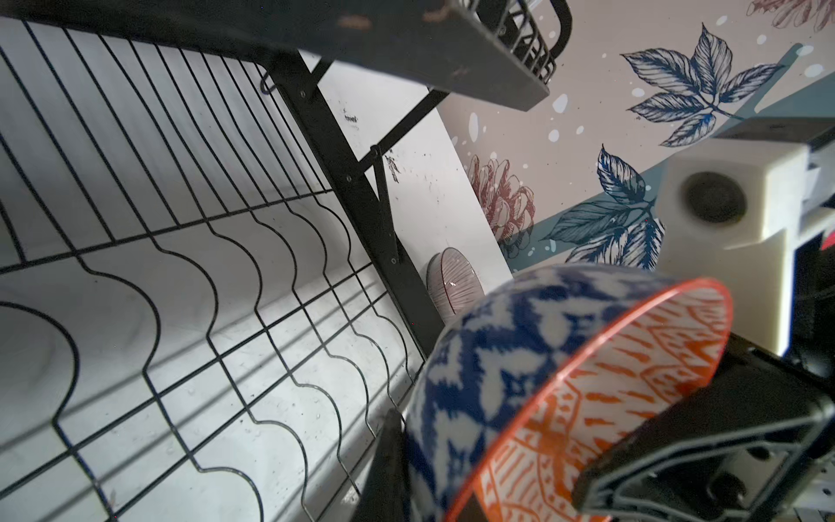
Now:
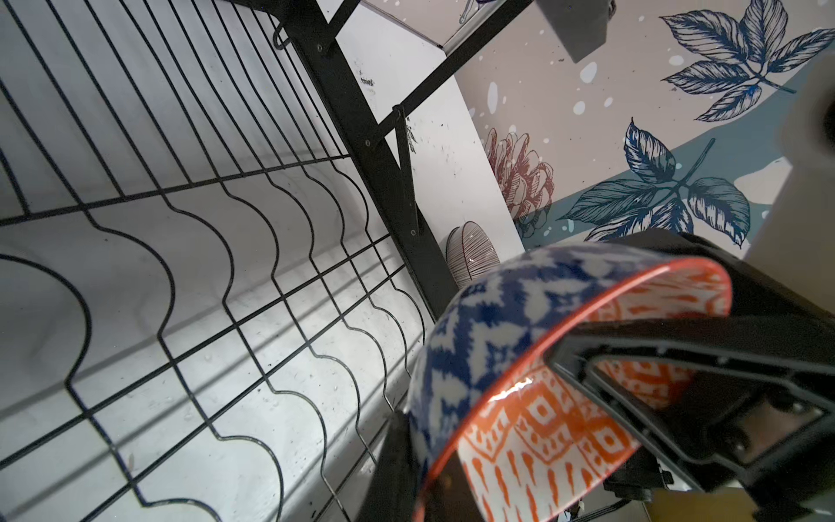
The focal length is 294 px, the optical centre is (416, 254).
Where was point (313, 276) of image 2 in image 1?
[295, 307]
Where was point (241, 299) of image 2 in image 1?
[224, 332]
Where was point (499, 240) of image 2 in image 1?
[480, 264]
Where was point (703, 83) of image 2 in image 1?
[663, 113]
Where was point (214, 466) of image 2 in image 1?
[195, 499]
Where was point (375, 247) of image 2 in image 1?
[357, 276]
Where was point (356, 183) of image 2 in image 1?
[338, 216]
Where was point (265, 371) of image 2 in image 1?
[247, 402]
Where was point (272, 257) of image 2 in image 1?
[255, 291]
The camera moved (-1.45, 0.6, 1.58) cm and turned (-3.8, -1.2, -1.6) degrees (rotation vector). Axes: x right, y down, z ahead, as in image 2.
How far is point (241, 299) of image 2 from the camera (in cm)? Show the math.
Same point in image 1: (224, 332)
Lens distortion: small
Without the rotation = (224, 332) rotated by (3.8, 1.2, 1.6) degrees = (234, 305)
Disparity in x = 234 - 241 = -7 px, too small to triangulate
Depth ~ 19.5 cm
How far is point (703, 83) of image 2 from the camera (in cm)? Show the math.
Same point in image 1: (663, 113)
Lens distortion: small, but non-square pixels can throw off triangulation
Depth ~ 50.8 cm
